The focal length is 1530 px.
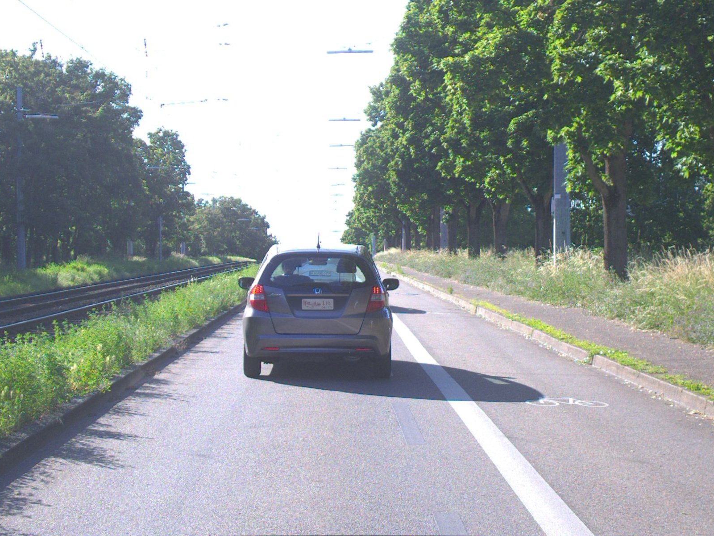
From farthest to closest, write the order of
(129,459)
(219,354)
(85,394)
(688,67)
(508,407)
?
(688,67) → (219,354) → (508,407) → (85,394) → (129,459)

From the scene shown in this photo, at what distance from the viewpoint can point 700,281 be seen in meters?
26.2

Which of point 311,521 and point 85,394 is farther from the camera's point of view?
point 85,394

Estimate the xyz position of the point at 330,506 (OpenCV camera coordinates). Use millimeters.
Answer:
(-159, 1383, 8950)

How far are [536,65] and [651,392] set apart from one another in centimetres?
1485

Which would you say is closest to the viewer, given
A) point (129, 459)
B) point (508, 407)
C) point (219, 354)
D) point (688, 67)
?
point (129, 459)

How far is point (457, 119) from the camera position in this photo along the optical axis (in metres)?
59.3

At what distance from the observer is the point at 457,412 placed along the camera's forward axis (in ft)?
45.7

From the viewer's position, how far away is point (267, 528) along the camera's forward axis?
826 centimetres

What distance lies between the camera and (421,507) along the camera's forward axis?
8979mm

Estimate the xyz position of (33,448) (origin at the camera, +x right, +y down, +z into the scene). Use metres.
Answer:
(-2.23, 1.23, 10.50)

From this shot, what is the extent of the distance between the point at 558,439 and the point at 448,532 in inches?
162

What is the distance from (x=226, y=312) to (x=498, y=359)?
936 cm

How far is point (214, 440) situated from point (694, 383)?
574 centimetres

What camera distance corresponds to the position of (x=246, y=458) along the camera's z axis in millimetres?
10875

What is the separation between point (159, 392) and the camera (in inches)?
608

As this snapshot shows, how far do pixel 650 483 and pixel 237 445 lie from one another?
10.3ft

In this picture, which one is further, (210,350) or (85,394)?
(210,350)

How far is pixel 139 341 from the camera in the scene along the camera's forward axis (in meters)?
16.9

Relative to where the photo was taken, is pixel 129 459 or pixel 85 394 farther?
pixel 85 394

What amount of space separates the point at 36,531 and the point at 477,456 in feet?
13.0

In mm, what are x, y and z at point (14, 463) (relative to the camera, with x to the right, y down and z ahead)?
(-2219, 1261, 9905)

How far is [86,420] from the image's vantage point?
1262cm
